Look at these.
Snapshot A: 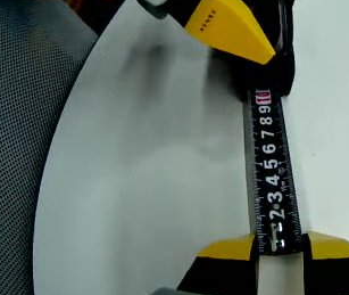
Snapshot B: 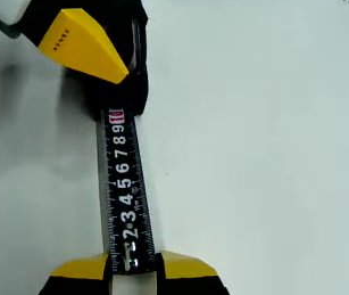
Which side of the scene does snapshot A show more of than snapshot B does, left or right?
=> Left
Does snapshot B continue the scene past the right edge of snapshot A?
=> Yes
